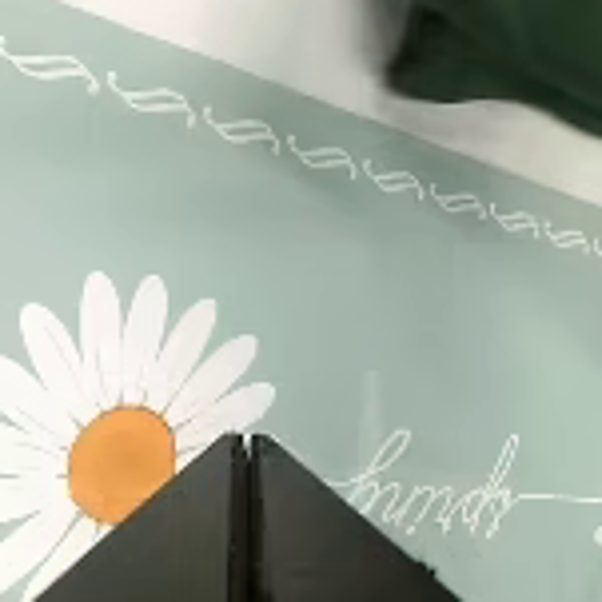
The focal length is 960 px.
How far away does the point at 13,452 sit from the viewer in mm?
276

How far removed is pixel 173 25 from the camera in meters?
0.298

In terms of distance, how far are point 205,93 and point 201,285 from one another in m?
0.061

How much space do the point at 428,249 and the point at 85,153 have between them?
14.6 centimetres

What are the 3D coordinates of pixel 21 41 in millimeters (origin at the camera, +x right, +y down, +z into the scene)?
(-79, -73, 269)

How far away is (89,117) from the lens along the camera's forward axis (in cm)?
28.3

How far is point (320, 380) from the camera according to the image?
1.133ft

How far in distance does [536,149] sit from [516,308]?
6.7 cm

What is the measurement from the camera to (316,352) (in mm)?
343

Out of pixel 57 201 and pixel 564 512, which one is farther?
pixel 564 512

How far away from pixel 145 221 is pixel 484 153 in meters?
0.155

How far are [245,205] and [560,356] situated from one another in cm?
18.0

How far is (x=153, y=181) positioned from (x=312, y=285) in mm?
72

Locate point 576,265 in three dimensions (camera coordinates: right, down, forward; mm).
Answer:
(121, -16, 428)

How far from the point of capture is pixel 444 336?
0.382 meters

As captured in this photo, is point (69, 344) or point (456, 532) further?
point (456, 532)

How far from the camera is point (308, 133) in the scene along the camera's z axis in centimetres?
33.4

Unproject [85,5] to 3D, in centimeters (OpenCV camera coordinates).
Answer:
(-6.3, -8.7, 28.0)

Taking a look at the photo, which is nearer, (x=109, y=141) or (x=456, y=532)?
(x=109, y=141)

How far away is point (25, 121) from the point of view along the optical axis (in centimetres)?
27.2

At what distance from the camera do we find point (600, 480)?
452mm
